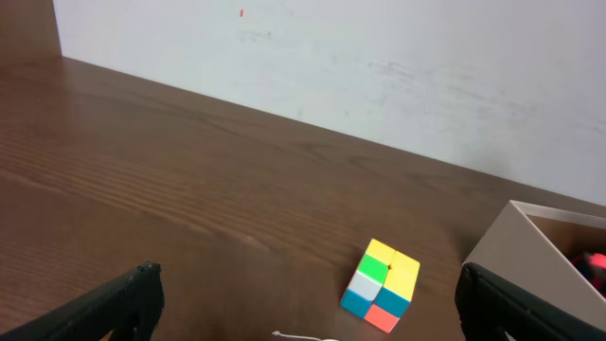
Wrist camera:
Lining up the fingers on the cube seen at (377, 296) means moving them 6.2 cm right and 13.8 cm down.
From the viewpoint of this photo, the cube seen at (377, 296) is 26.0 cm away.
